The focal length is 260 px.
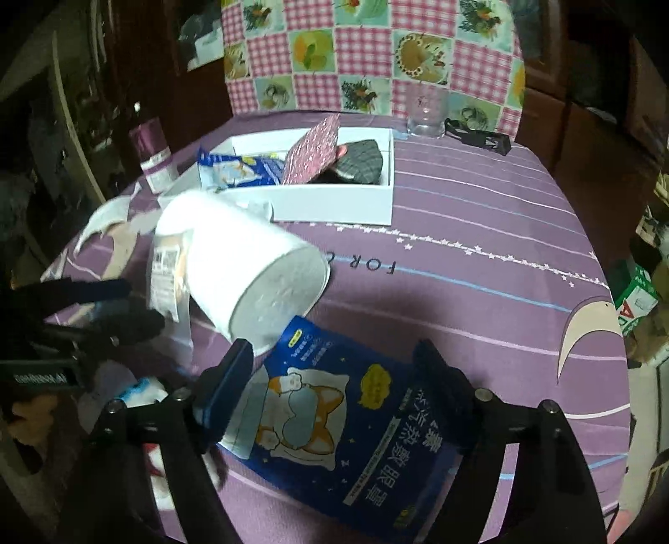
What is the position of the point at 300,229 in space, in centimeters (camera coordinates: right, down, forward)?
(-2.9, -4.4, 23.6)

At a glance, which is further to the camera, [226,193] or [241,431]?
[226,193]

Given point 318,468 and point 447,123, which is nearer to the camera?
point 318,468

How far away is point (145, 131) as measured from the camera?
0.265 metres

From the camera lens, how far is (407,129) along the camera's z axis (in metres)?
0.431

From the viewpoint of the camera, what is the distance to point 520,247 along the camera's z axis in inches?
7.72

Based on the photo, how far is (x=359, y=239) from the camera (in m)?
0.218

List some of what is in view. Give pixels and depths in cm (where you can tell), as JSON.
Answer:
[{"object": "small plush toy", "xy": [141, 389], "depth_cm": 10.2}, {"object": "dark blue eye-mask packet", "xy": [351, 423], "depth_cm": 11.7}, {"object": "bag", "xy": [165, 268], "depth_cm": 14.9}, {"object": "roll", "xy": [247, 272], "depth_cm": 12.2}, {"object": "dark cloth", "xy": [361, 161], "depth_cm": 22.8}, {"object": "glass", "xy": [425, 112]}]

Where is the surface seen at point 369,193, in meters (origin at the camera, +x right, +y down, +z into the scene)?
(0.032, -0.068, 0.203)

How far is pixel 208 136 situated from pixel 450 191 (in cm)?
64.7

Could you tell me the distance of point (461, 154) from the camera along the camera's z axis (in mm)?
341

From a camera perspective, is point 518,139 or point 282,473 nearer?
point 282,473

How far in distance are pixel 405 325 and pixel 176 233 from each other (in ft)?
0.558

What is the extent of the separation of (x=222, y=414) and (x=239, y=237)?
0.097 metres

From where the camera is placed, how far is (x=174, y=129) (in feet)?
2.412

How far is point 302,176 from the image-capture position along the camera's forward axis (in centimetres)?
21.7

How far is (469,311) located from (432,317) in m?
0.030

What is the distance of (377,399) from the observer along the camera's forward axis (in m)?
0.124
